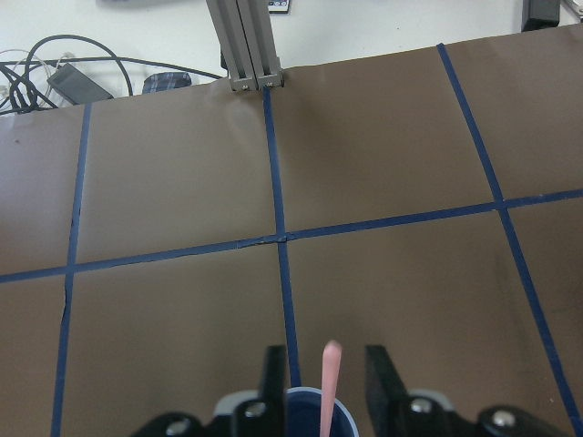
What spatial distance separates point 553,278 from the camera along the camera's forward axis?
424 mm

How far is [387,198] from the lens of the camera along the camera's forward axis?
478mm

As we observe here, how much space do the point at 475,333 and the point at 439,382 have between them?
0.060 m

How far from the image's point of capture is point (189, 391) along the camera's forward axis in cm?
41.7

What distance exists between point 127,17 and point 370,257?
61.4 cm

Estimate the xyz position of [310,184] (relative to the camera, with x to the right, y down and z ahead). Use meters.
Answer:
(0.016, -0.037, 0.496)

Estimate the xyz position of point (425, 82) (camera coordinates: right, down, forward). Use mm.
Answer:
(165, -171, 540)

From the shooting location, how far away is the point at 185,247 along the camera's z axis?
0.480 meters

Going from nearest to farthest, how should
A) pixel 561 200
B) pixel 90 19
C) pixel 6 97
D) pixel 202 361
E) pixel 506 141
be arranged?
pixel 202 361, pixel 561 200, pixel 506 141, pixel 6 97, pixel 90 19

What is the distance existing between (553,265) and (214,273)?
0.355 meters

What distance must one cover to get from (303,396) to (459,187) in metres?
0.289

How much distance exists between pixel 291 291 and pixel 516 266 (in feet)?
0.767

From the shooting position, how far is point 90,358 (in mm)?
439

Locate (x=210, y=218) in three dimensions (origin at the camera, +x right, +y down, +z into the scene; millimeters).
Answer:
(-100, 3, 491)

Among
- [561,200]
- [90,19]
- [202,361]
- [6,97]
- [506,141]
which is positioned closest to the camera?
[202,361]

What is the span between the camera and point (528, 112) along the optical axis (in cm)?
50.6

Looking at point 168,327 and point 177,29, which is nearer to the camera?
point 168,327

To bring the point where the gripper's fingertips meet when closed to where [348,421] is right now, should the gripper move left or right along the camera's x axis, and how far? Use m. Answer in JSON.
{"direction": "right", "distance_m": 0.026}

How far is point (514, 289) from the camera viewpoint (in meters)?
0.424

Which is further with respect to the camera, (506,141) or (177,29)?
(177,29)

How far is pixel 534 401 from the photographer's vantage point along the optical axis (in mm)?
382

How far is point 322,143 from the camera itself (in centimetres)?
51.7

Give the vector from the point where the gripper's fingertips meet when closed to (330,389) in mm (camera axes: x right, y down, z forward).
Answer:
(6, 28, 53)

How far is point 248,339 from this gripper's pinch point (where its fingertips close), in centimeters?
28.6

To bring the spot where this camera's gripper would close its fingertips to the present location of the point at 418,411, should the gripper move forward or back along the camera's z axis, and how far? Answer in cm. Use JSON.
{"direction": "back", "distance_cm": 4.9}

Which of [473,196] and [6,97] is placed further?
[6,97]

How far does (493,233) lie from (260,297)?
258 millimetres
